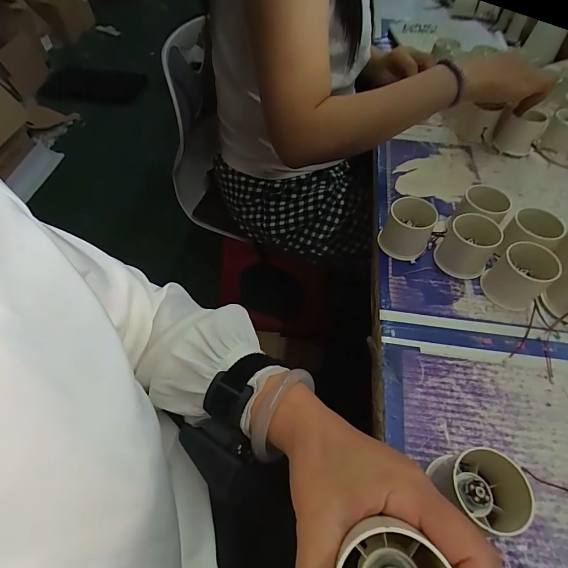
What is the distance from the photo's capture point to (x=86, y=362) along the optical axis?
7.61 inches

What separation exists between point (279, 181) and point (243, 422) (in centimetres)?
47.9

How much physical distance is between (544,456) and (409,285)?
187mm

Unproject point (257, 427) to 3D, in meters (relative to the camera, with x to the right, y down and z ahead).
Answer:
(-0.019, 0.102, 0.249)

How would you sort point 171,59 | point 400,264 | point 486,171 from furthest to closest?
point 171,59 → point 486,171 → point 400,264

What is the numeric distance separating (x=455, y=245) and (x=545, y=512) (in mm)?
243

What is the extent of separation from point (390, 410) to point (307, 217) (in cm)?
41.2

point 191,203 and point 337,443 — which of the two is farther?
point 191,203

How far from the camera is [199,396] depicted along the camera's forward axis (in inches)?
10.96

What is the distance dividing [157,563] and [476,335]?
32.3 cm

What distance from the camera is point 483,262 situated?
382 mm

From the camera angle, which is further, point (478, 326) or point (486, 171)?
point (486, 171)

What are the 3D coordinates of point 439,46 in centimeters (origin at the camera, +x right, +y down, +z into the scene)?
(29.7, -45.4, 67.0)

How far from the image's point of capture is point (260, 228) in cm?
66.4

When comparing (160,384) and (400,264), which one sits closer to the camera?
(160,384)

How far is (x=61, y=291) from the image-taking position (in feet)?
0.643

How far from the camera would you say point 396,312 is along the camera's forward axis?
36.7 cm

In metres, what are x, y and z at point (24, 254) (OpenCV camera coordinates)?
(-0.137, -0.016, 0.186)

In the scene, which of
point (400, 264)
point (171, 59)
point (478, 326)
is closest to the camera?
point (478, 326)

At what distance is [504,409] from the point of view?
30.8 centimetres

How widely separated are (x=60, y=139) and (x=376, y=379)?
2144 mm

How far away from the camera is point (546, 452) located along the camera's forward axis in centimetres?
28.9

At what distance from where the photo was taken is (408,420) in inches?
11.95
